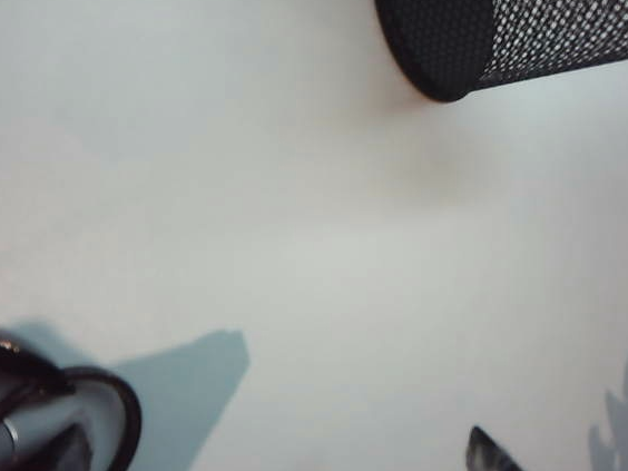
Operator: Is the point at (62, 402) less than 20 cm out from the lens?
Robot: Yes.
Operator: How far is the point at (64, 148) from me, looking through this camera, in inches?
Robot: 4.3
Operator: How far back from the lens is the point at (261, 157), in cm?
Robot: 14.5
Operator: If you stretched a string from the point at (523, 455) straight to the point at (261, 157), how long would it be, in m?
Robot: 0.229
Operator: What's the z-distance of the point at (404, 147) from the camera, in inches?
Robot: 7.6
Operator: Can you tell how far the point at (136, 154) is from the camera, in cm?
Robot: 12.0
